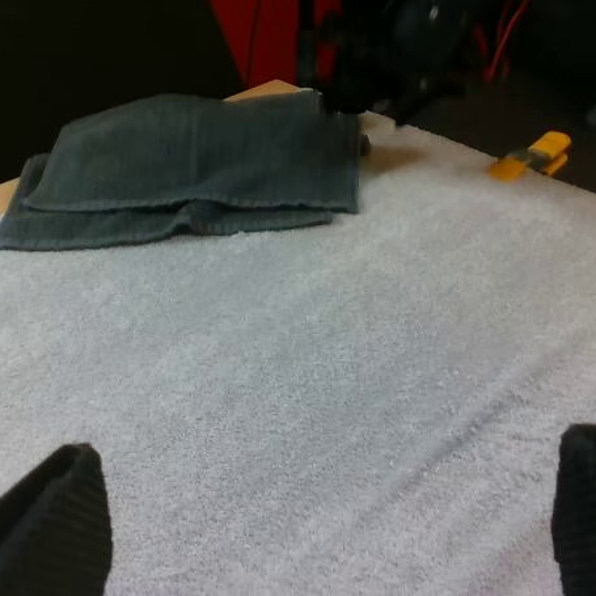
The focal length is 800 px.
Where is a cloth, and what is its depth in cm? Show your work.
Position in the image: (144, 170)
Edges: (20, 182), (359, 149)
Size in the image = √((359 − 20)² + (182 − 149)²) = 341 px
Actual size ≈ 30.9 cm
Depth = focal length × actual size ÷ size in the image = 800 × 30.9 ÷ 341 = 72.5 cm
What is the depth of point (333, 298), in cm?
59.1
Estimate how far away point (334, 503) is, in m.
0.441
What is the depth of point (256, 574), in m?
0.408
